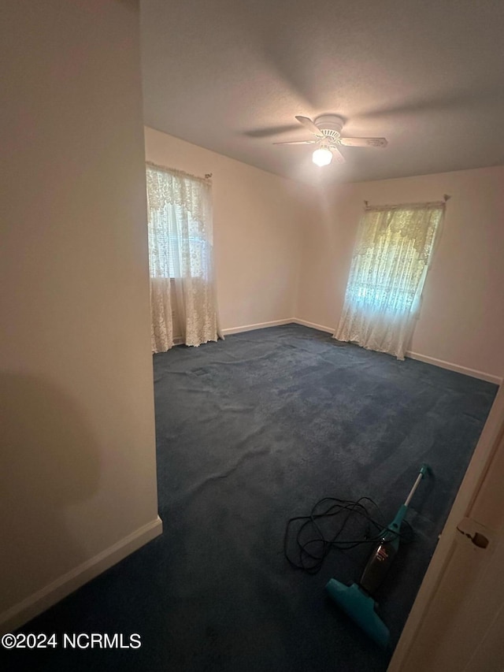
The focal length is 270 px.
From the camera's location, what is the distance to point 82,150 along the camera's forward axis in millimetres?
717

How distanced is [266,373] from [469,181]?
3120mm

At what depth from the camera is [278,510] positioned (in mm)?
1424

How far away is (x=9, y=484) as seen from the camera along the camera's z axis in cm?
81

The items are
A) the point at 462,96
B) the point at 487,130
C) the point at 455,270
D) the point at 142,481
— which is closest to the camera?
the point at 142,481

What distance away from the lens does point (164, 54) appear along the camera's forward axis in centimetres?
154

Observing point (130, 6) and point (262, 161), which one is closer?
point (130, 6)

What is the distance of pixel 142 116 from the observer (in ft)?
2.57

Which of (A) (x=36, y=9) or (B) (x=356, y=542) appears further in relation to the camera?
(B) (x=356, y=542)

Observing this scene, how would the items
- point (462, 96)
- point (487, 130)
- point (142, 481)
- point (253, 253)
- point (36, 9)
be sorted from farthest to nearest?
point (253, 253) → point (487, 130) → point (462, 96) → point (142, 481) → point (36, 9)

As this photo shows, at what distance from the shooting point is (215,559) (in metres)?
1.17

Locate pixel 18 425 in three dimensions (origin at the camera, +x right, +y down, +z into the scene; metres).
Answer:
(-0.68, 0.26, 0.78)

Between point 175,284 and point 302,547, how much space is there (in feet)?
9.28

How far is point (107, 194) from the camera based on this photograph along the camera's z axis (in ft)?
2.55

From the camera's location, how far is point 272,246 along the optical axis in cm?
428

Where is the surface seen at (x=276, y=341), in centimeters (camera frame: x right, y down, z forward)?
(37, 8, 399)

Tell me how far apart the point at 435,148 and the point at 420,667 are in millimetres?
3375

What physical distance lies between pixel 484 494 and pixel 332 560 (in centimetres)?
110

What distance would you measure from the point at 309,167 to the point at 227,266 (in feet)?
5.34

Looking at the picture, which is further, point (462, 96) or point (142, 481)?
point (462, 96)

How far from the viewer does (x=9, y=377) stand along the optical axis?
73 cm

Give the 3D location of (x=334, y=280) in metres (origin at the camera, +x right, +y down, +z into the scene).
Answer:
(1.35, -0.90, 4.41)

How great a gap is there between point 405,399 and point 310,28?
2788 millimetres
